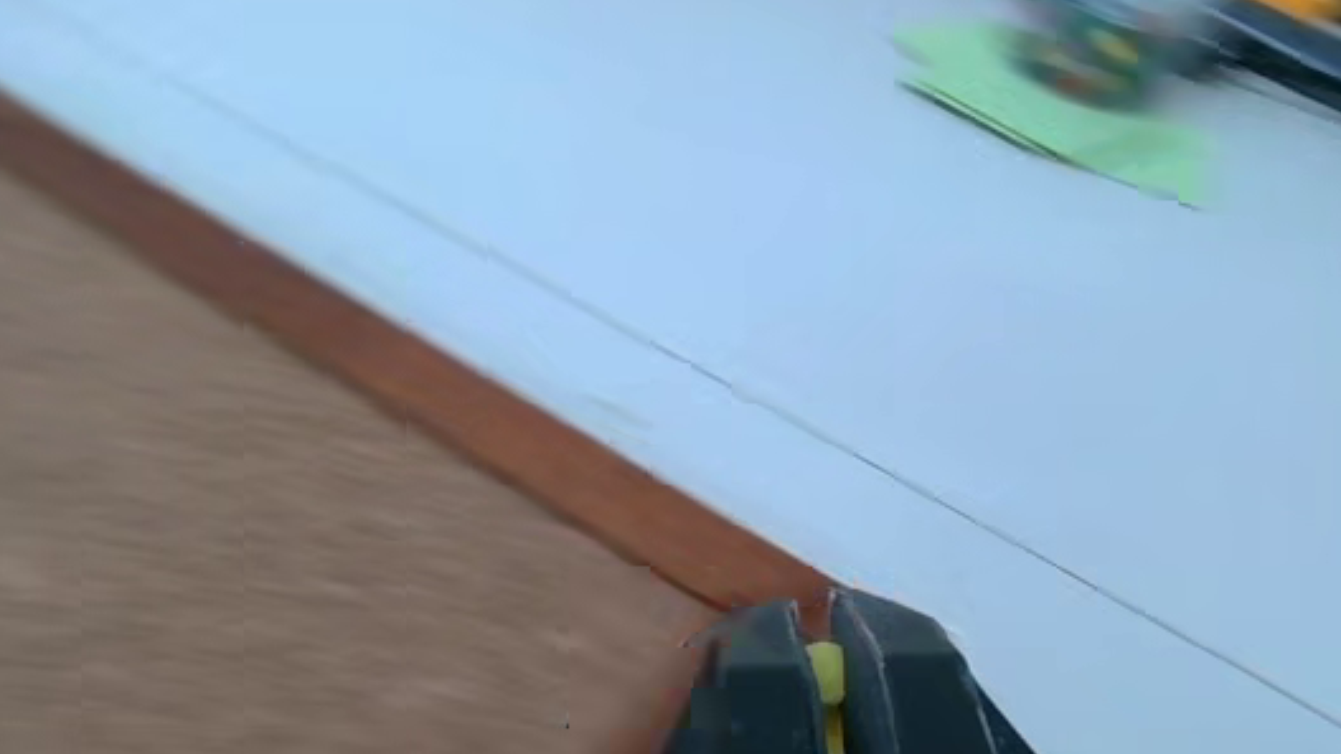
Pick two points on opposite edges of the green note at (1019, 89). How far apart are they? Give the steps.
True span ≈ 12.2 cm
Edge pixels: (908, 32), (1201, 184)
Apparent span = √((1201 − 908)² + (184 − 32)²) = 330 px
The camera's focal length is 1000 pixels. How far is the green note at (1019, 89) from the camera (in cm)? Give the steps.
Depth = focal length × true span ÷ apparent span = 1000 × 12.2 ÷ 330 = 37.0 cm
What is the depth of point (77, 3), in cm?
27.9
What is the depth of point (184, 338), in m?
0.195
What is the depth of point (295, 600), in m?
0.161
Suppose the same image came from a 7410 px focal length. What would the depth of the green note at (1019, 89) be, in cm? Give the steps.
Depth = focal length × true span ÷ apparent span = 7410 × 12.2 ÷ 330 = 273.9 cm
